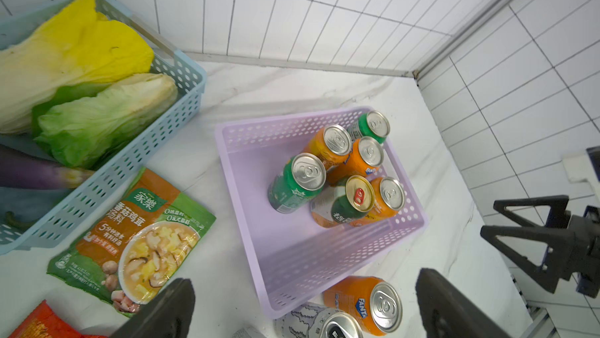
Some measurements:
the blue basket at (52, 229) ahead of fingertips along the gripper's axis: 12.2 centimeters.
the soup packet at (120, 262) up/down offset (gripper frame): 14.9 centimeters down.
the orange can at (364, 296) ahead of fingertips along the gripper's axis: 12.2 centimeters.
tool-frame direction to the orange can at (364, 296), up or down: Down.
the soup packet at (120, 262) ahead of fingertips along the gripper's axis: 13.5 centimeters.
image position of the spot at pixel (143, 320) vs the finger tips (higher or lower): Lower.
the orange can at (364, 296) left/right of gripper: Right.
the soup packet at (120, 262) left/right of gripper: Left.
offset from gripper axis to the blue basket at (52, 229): 26.1 centimeters to the left, 8.5 centimeters down.
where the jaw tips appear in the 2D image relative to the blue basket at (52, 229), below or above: Below.
